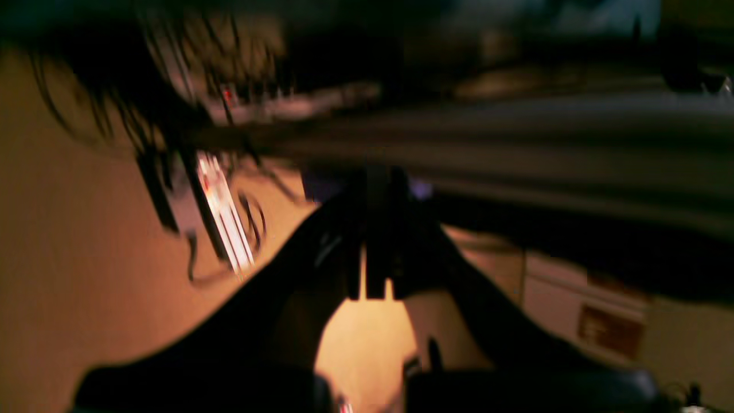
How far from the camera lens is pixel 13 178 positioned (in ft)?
1.593

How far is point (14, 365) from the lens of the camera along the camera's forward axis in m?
0.520

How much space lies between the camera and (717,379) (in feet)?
5.453

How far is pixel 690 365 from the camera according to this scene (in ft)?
5.663
